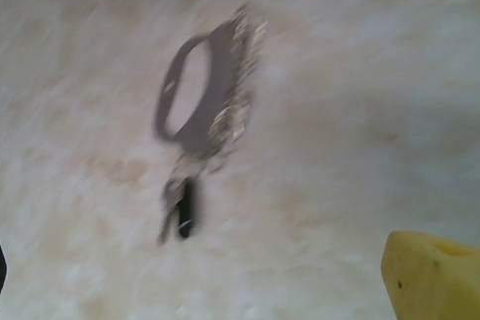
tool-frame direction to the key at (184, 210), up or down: down
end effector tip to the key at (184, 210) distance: 22.2 centimetres
